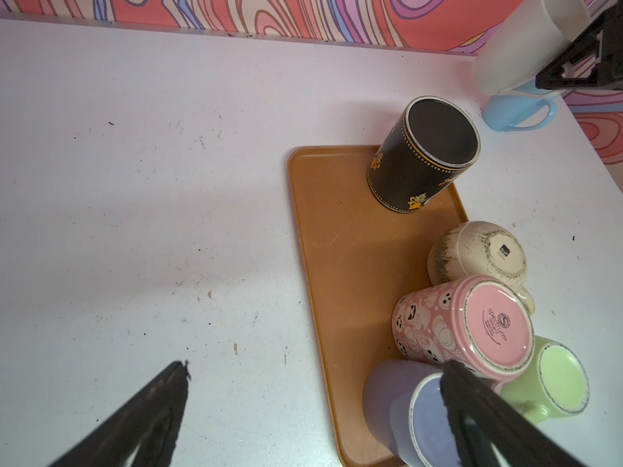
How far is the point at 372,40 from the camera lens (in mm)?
544

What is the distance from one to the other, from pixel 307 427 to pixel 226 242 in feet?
0.704

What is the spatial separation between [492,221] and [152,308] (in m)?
0.504

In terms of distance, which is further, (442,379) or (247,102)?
(247,102)

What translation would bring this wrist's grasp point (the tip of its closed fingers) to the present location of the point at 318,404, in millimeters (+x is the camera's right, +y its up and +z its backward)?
(7, -126, -195)

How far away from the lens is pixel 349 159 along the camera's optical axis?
0.409 meters

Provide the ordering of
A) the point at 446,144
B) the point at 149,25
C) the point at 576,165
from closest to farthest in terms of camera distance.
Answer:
the point at 446,144 → the point at 149,25 → the point at 576,165

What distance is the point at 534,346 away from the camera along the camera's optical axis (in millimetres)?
234

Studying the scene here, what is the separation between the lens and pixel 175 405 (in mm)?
90

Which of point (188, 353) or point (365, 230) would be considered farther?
point (365, 230)

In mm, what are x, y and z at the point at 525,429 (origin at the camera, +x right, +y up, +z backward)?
(51, -44, -62)

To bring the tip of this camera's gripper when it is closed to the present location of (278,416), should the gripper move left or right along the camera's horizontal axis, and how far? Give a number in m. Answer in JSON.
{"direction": "left", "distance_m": 0.035}

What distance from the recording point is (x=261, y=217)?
0.349 m

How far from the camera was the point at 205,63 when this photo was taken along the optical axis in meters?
0.417

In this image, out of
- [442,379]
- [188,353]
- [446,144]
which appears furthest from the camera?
[446,144]

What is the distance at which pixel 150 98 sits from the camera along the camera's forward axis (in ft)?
1.231

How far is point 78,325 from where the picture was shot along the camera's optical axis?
0.883ft

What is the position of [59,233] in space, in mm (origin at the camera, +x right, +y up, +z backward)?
(-281, 0, -294)

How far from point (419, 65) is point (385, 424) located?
588 mm

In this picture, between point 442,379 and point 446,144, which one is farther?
point 446,144

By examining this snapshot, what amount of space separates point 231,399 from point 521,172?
1.927 feet

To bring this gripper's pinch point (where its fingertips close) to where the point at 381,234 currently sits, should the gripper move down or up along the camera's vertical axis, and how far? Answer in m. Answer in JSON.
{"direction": "up", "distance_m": 0.049}

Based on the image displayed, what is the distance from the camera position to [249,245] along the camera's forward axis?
1.090 ft

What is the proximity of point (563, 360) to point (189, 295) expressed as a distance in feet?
1.270

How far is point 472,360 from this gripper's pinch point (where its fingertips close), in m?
0.194

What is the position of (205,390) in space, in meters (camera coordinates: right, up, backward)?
(-0.109, -0.152, -0.273)

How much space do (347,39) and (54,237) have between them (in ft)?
1.878
